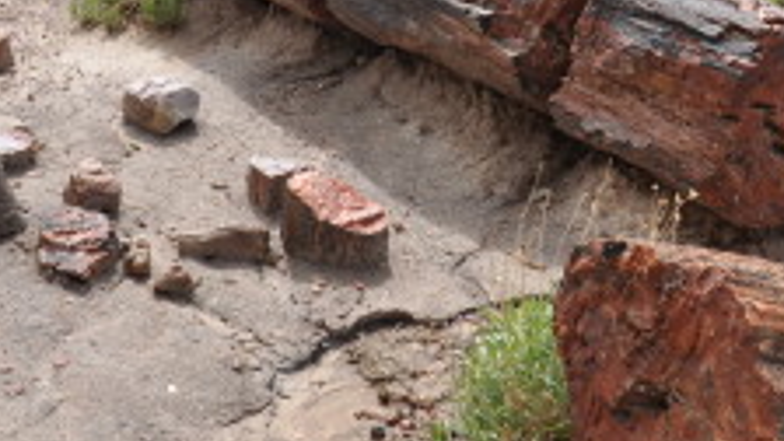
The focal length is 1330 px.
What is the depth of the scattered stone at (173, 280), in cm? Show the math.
Opposite edges: (150, 283), (197, 283)
True size ≈ 16.0 cm
Size in pixels = 197 - 150 = 47 px
Distance from the camera = focal length · true size / size in pixels = 1330 · 16.0 / 47 = 452.8 cm
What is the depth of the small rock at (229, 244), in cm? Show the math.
Opposite edges: (172, 241), (272, 245)
True size ≈ 36.2 cm
Size in pixels = √((272 - 172)² + (245 - 241)²) = 100 px
Distance from the camera = focal length · true size / size in pixels = 1330 · 36.2 / 100 = 481.5 cm
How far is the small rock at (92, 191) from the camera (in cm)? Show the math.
Opposite edges: (64, 185), (122, 199)
True size ≈ 22.8 cm
Size in pixels = √((122 - 64)² + (199 - 185)²) = 60 px
Distance from the camera = focal length · true size / size in pixels = 1330 · 22.8 / 60 = 505.4 cm
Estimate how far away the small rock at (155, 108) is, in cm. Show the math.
Opposite edges: (120, 106), (200, 106)
True size ≈ 35.8 cm
Size in pixels = 200 - 120 = 80 px
Distance from the camera = focal length · true size / size in pixels = 1330 · 35.8 / 80 = 595.2 cm
